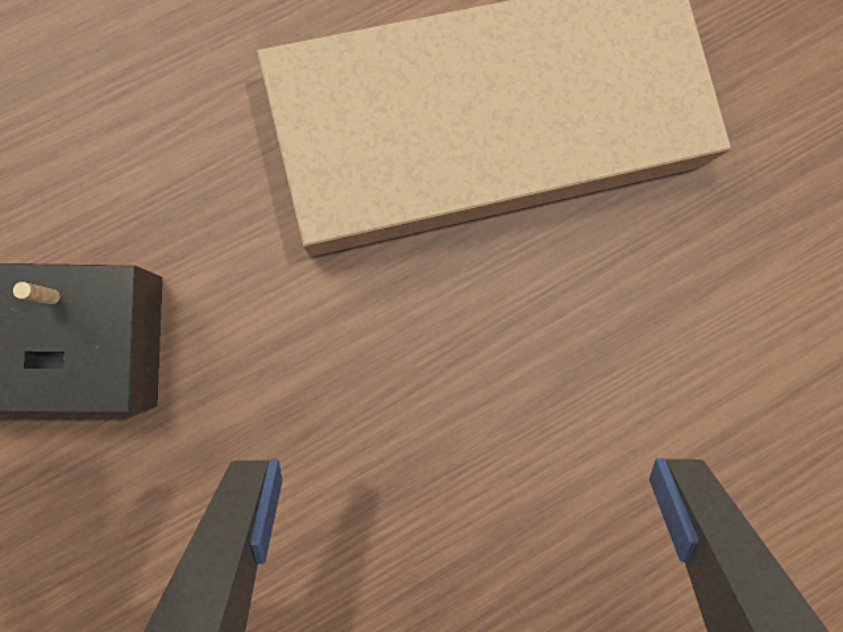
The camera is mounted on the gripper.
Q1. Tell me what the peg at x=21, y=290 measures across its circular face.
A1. 6 mm

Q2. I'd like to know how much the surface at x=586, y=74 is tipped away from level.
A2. 0 degrees

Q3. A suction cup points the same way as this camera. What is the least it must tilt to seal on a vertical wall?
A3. 84 degrees

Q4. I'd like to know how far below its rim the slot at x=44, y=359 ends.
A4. 11 mm

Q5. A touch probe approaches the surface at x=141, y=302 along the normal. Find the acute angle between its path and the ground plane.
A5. 0 degrees

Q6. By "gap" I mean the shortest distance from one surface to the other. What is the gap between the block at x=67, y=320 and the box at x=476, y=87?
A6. 64 mm

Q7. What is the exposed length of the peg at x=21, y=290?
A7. 21 mm

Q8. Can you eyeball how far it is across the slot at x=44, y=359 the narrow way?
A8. 7 mm

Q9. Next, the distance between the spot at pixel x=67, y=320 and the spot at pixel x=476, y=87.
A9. 188 mm

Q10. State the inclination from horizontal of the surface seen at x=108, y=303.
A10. 0 degrees

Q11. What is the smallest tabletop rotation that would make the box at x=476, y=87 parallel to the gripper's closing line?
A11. 14 degrees

